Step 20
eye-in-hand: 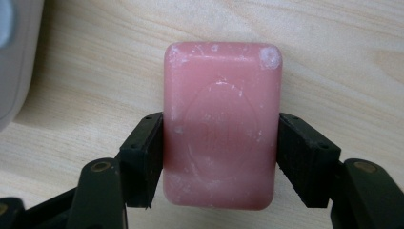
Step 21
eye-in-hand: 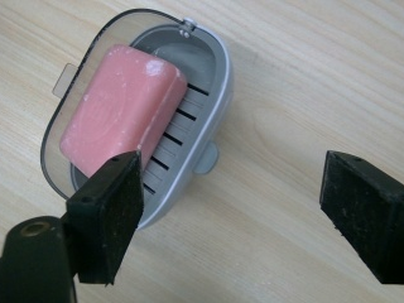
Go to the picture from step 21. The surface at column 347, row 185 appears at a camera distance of 8.6 cm.
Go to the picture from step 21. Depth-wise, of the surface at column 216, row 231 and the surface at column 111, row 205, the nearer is the surface at column 111, row 205.
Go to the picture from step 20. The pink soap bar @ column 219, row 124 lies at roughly 8.0 cm from the camera.
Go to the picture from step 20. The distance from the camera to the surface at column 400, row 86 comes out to 11.2 cm.
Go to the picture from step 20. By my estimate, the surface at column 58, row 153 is 12.8 cm from the camera.
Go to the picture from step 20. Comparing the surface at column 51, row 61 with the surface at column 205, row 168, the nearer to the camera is the surface at column 205, row 168.
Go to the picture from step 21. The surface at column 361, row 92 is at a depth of 19.6 cm.
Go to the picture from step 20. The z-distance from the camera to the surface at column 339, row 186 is 6.7 cm.
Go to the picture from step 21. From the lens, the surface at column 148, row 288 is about 21.2 cm away.
